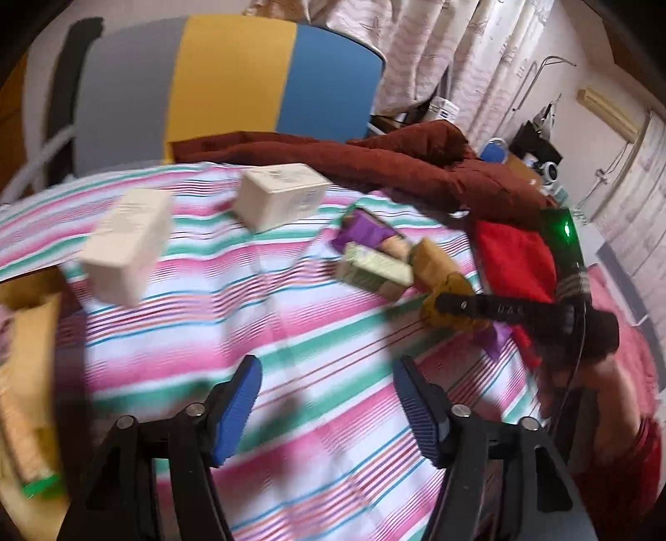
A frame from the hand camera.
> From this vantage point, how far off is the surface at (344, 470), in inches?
5.5 in
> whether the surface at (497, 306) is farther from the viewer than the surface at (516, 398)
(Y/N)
N
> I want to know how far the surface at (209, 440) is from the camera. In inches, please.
2.5 in
